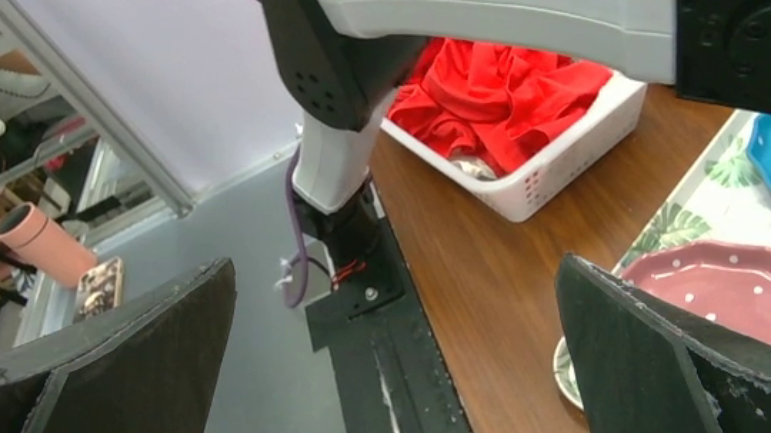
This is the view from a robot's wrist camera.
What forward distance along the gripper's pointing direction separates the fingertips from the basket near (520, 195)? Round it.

Around 0.28 meters.

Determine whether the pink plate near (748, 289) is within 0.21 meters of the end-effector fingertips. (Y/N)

N.

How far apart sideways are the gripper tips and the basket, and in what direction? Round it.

Right 0.12 meters.

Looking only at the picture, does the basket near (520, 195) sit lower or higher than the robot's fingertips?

Higher.

